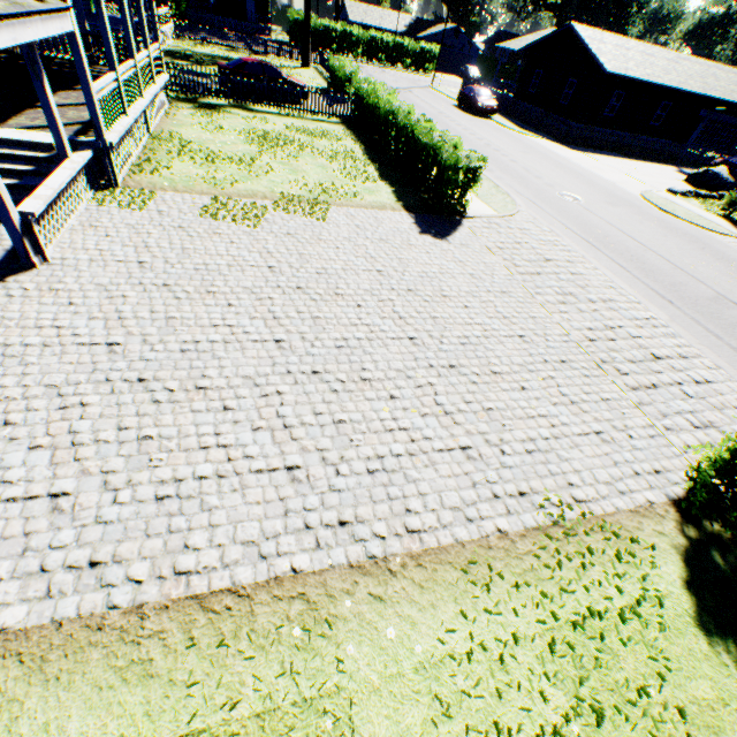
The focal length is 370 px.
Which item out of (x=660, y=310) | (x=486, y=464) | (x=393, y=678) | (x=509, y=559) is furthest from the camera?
(x=660, y=310)

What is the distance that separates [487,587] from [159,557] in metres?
3.48

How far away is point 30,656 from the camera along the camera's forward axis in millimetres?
3068

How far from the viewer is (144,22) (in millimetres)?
12695

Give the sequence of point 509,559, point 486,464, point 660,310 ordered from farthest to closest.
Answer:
point 660,310
point 486,464
point 509,559

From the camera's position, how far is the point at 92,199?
8.84 metres

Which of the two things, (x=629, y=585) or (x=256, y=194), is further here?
(x=256, y=194)

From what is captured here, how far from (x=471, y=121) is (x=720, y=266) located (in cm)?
2153

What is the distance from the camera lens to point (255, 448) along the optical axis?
4.82 m

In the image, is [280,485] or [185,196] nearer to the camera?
[280,485]

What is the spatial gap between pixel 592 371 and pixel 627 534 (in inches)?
136

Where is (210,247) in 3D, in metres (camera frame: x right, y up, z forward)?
(-3.55, 2.73, 8.27)

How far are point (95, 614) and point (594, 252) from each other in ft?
47.8

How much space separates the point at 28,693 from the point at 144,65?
56.1 feet

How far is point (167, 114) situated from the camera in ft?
49.7

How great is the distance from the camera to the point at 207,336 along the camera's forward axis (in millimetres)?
6180

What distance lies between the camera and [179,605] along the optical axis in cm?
349

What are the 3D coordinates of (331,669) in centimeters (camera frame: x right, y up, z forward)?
(-34, -273, 334)

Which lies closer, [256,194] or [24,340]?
[24,340]

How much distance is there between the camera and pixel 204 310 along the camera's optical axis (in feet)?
21.8

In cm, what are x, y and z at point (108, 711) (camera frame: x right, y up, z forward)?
(-206, -272, 292)

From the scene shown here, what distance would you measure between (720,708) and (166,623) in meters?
5.43

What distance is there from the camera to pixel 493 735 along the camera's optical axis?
10.5 feet
